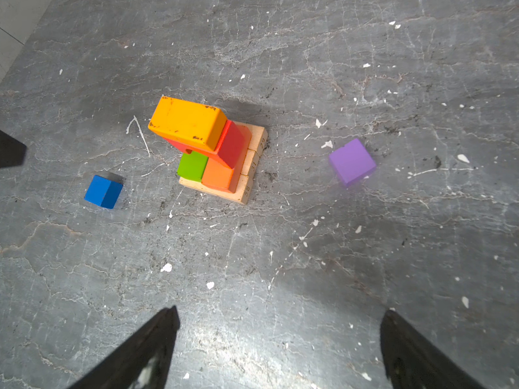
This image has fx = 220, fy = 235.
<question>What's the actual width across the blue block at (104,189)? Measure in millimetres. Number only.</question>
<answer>33</answer>
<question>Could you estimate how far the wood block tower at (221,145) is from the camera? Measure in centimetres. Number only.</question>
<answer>17.1</answer>
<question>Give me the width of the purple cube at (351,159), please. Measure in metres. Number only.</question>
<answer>0.031</answer>
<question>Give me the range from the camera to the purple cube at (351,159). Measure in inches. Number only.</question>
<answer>7.4</answer>
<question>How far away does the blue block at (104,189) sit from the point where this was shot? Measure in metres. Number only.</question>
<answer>0.247</answer>
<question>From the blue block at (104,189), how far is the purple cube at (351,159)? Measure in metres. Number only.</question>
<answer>0.267</answer>
